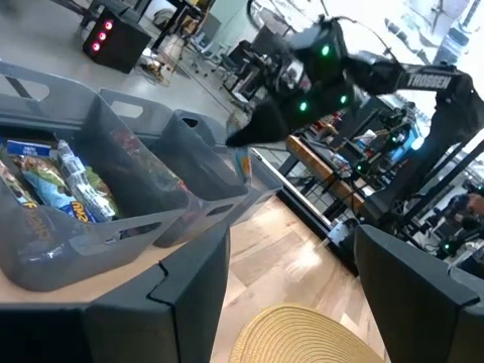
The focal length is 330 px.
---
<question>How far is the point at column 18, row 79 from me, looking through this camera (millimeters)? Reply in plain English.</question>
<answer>About 344 mm.</answer>
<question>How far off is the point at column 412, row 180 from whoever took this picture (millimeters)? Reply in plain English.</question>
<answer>Roughly 656 mm from the viewpoint.</answer>
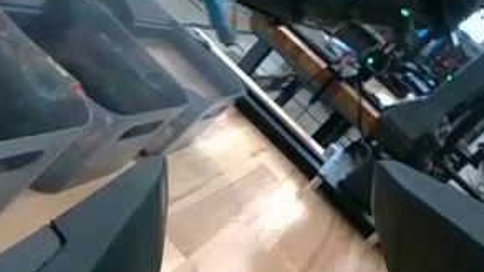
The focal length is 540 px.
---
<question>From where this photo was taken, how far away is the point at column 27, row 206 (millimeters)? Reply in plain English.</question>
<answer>Approximately 351 mm.</answer>
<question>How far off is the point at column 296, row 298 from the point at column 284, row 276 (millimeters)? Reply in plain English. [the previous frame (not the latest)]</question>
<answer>Somewhere around 42 mm.</answer>
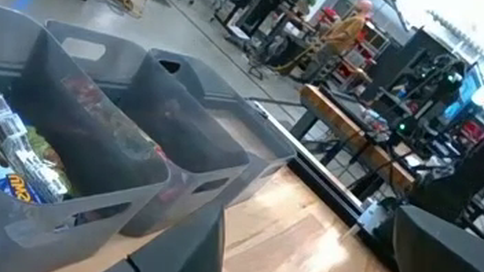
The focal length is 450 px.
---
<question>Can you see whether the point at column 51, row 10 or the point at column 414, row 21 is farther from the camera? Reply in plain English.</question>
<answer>The point at column 414, row 21 is further.</answer>
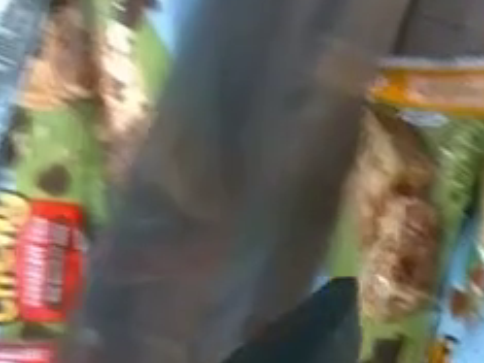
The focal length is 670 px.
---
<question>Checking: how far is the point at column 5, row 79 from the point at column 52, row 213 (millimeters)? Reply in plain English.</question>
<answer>Roughly 34 mm in a straight line.</answer>
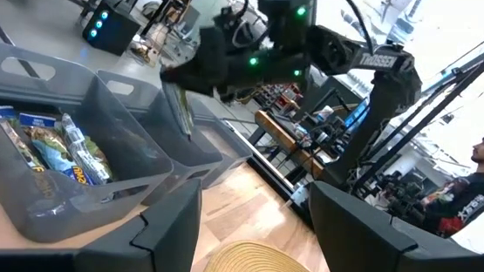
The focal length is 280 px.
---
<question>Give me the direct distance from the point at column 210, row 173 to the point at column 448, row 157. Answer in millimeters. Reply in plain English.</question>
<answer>Straight line: 4105 mm.</answer>
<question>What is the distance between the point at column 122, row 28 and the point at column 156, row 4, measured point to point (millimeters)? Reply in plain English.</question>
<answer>625 mm or so.</answer>
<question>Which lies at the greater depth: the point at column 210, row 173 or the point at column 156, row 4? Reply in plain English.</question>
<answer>The point at column 156, row 4 lies farther out.</answer>
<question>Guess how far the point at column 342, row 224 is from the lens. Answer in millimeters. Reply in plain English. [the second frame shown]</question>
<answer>It's roughly 740 mm from the lens.</answer>
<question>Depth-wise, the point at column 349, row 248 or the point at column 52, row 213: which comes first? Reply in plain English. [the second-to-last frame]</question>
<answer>Pretty sure it's the point at column 349, row 248.</answer>
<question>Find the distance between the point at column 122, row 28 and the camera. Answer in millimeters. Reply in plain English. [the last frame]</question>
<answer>It's about 3120 mm away.</answer>
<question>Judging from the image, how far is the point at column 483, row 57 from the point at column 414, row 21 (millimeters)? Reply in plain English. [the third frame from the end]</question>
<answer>approx 743 mm</answer>
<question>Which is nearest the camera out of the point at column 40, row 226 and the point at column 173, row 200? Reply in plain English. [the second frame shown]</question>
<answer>That's the point at column 40, row 226.</answer>
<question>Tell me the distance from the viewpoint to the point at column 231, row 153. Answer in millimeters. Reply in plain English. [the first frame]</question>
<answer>I'd say 548 mm.</answer>
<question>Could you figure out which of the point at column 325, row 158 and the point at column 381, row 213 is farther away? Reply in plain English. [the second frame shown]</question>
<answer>The point at column 325, row 158 is deeper.</answer>
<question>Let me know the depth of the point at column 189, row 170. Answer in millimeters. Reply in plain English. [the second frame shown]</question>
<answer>I'd say 553 mm.</answer>
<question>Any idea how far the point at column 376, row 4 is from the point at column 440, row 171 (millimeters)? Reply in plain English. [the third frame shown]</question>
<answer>Looks like 4061 mm.</answer>
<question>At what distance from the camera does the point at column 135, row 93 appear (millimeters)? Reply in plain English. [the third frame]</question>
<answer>523 mm.</answer>
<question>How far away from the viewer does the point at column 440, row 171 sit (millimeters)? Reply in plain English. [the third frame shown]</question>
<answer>About 687 mm from the camera.</answer>
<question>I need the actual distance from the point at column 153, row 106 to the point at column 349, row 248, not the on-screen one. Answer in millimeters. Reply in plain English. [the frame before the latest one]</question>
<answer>The distance is about 61 mm.</answer>
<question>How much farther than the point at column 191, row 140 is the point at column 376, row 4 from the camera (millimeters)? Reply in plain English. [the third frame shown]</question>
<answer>Depth difference is 3884 mm.</answer>
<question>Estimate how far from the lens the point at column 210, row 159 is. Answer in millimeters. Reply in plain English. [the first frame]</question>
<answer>488 mm.</answer>
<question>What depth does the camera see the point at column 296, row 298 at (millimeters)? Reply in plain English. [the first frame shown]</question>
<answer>The point at column 296, row 298 sits about 480 mm away.</answer>
